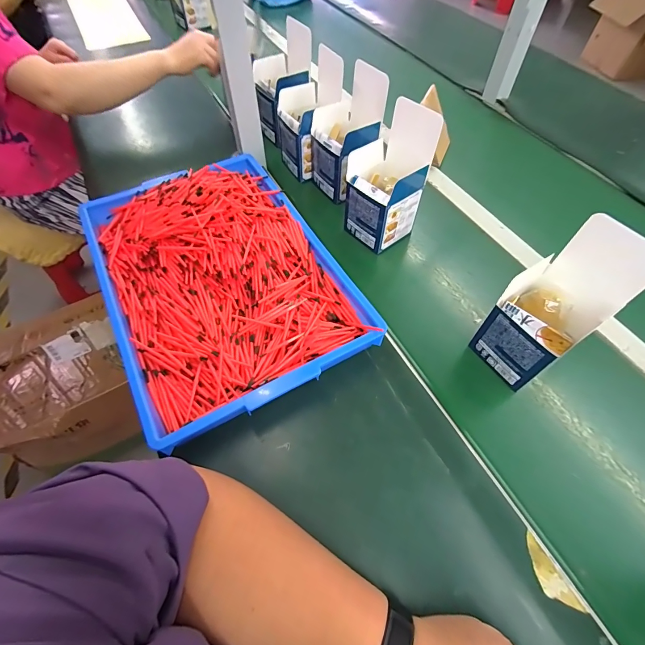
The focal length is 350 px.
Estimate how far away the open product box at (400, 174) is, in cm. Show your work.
Opposite edges: (409, 99), (364, 244)
True size ≈ 22.4 cm
Apparent size = √((409 - 364)² + (244 - 99)²) = 152 px
Distance = focal length · true size / apparent size = 350 · 22.4 / 152 = 51.6 cm
